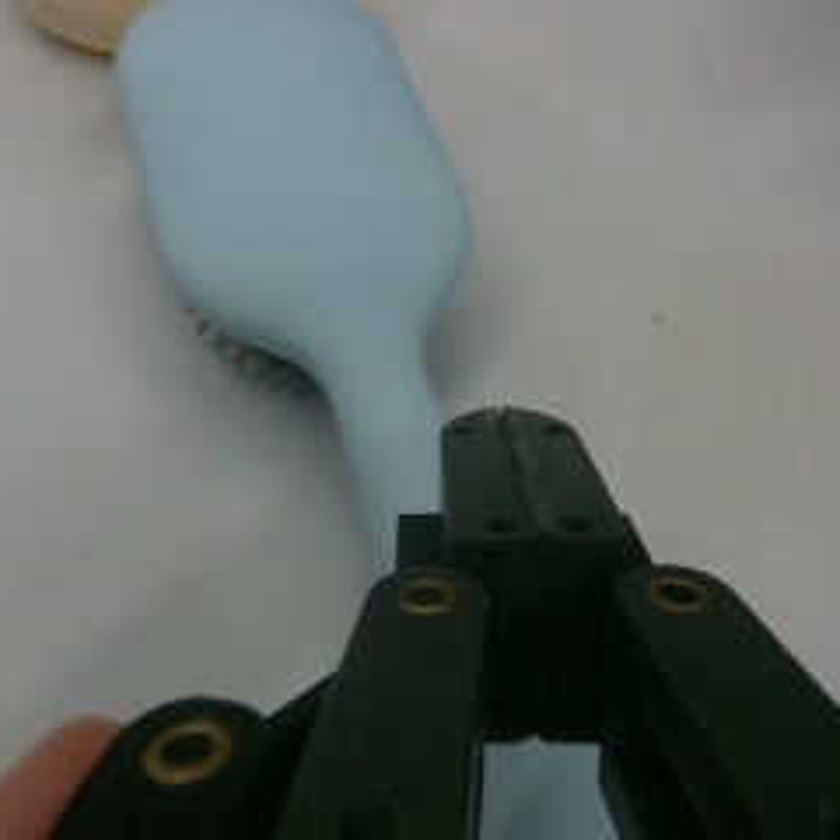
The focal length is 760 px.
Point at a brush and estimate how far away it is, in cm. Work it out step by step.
Pixel: (302, 194)
Edge pixels: (207, 318), (463, 189)
Size in pixels = sqrt((463 - 207)^2 + (318 - 189)^2) = 287 px
Physical size ≈ 6.7 cm
Distance from the camera = focal length * physical size / size in pixels = 760 * 6.7 / 287 = 17.7 cm
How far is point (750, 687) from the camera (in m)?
0.060
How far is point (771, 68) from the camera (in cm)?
28.6
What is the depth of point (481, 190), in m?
0.234
